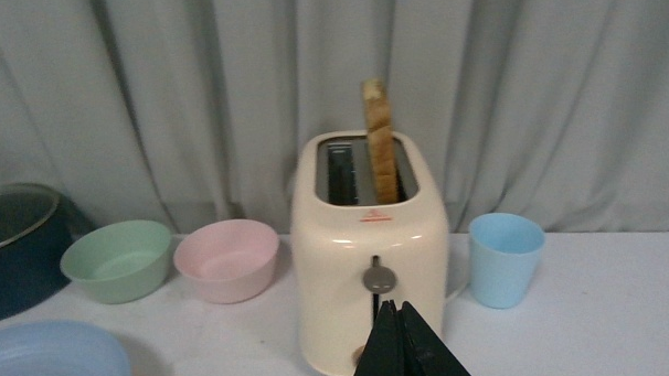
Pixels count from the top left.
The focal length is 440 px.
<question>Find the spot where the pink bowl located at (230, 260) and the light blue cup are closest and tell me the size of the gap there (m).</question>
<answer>0.210</answer>
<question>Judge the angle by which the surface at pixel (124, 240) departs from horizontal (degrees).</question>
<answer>68</answer>
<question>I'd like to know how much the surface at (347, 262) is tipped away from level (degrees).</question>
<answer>76</answer>
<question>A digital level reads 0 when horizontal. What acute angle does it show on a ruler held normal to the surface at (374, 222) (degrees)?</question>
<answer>88</answer>
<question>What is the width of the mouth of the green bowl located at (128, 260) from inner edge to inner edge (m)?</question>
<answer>0.109</answer>
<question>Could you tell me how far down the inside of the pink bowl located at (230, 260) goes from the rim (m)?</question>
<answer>0.043</answer>
